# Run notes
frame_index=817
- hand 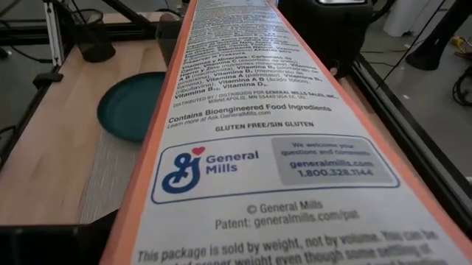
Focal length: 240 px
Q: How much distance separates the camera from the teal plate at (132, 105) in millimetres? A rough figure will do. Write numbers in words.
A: five hundred eighteen millimetres
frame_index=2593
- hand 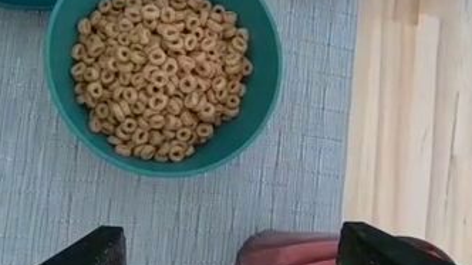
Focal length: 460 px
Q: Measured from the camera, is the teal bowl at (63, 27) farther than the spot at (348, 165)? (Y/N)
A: N
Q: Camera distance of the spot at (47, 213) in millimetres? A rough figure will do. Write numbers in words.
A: three hundred twenty-two millimetres
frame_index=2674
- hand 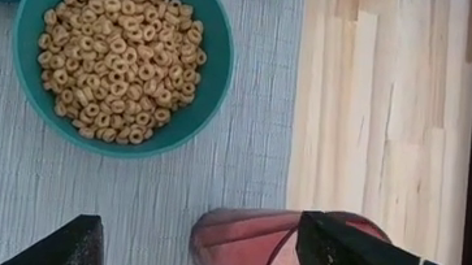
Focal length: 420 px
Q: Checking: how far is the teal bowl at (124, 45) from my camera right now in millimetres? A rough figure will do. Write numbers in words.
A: two hundred ninety-two millimetres
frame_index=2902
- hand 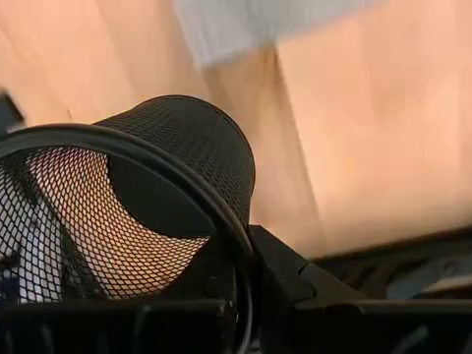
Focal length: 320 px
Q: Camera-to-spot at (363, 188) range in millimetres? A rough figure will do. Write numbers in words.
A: two hundred fourteen millimetres
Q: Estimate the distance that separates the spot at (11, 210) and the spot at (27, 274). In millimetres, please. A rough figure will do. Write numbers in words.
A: twenty-eight millimetres
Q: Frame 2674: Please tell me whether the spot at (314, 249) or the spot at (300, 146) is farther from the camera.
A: the spot at (300, 146)
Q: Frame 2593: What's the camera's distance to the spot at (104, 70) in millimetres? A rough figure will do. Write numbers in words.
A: three hundred ten millimetres
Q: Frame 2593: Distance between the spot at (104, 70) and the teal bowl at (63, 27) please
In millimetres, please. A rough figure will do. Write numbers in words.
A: thirty-eight millimetres
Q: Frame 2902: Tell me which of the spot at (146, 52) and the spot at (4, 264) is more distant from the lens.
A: the spot at (146, 52)
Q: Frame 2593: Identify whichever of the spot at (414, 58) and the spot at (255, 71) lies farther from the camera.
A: the spot at (414, 58)
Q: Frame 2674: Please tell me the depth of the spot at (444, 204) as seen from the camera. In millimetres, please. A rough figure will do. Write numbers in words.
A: four hundred eighty-one millimetres
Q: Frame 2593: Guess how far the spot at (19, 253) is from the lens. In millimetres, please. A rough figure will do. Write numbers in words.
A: three hundred thirteen millimetres
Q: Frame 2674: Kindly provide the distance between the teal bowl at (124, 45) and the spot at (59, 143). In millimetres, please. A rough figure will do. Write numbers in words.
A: ninety-nine millimetres
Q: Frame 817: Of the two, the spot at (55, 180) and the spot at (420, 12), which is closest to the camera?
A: the spot at (55, 180)
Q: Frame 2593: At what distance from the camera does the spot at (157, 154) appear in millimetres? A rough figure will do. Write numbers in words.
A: three hundred seventeen millimetres
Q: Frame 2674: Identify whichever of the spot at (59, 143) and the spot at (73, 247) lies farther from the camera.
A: the spot at (59, 143)
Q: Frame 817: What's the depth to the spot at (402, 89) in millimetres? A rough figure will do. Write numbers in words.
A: one thousand nine hundred fifty-one millimetres
